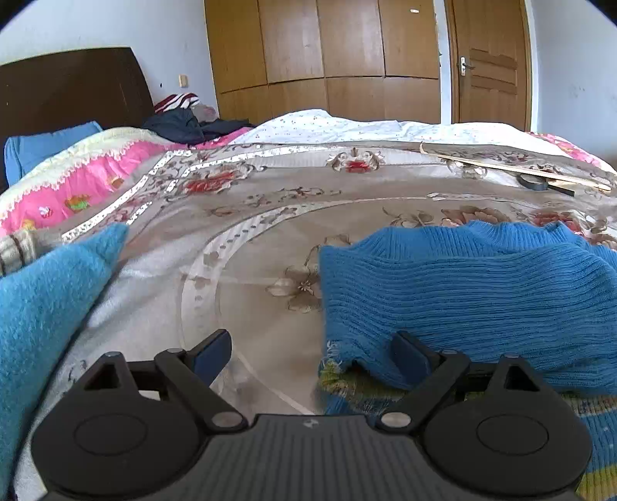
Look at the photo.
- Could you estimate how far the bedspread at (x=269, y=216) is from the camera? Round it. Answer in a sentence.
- The estimated depth of the bedspread at (x=269, y=216) from the camera is 29cm.
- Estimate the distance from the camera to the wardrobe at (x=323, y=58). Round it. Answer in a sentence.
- The camera sees the wardrobe at (x=323, y=58) at a depth of 160cm.
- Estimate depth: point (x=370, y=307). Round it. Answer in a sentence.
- By my estimate, point (x=370, y=307) is 16cm from the camera.
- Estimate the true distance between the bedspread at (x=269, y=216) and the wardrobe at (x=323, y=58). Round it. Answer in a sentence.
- The actual distance between the bedspread at (x=269, y=216) and the wardrobe at (x=323, y=58) is close to 191cm.
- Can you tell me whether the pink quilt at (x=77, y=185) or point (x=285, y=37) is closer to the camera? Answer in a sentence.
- In the depth comparison of the pink quilt at (x=77, y=185) and point (x=285, y=37), the closer one is the pink quilt at (x=77, y=185).
